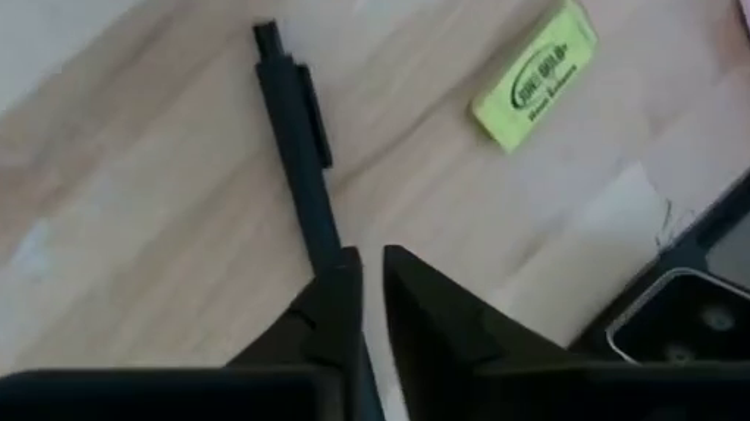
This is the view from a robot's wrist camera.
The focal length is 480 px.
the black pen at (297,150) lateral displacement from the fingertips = Left by 17mm
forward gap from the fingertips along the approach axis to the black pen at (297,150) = 27mm
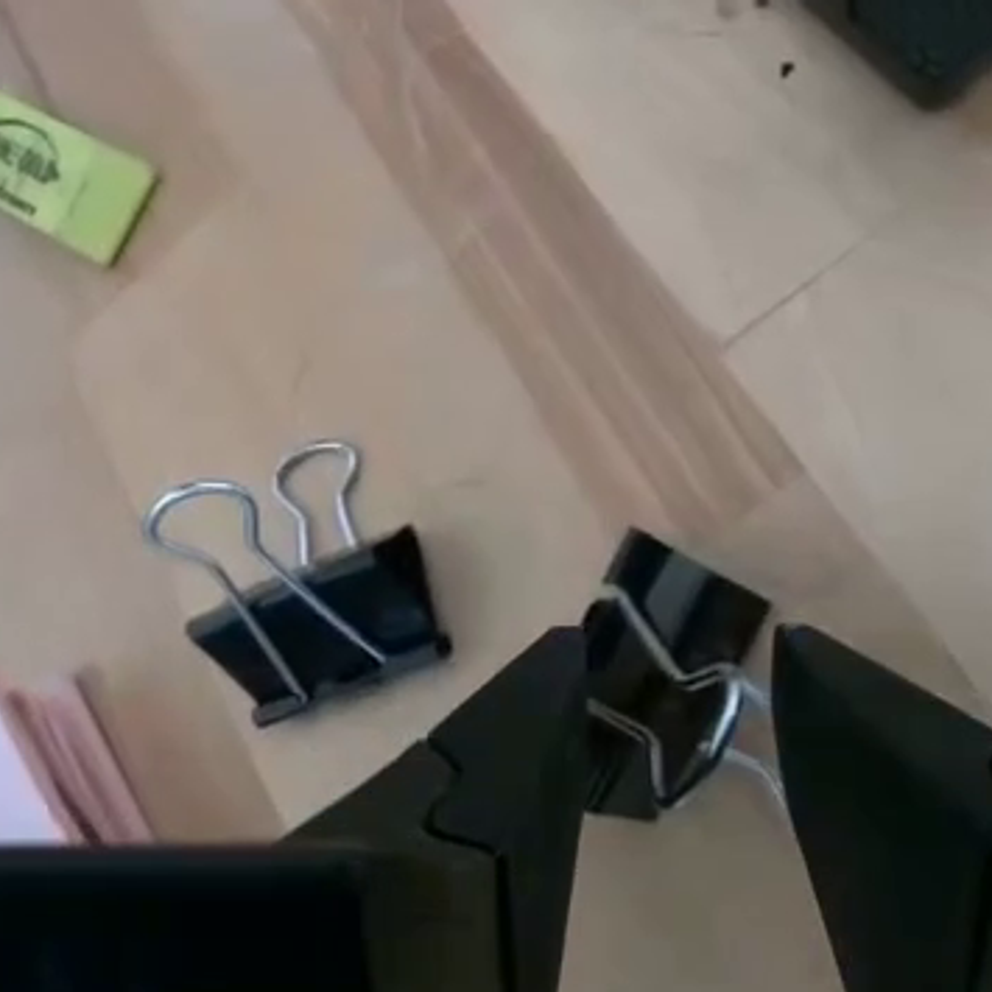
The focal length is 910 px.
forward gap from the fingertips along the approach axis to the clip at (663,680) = 7mm
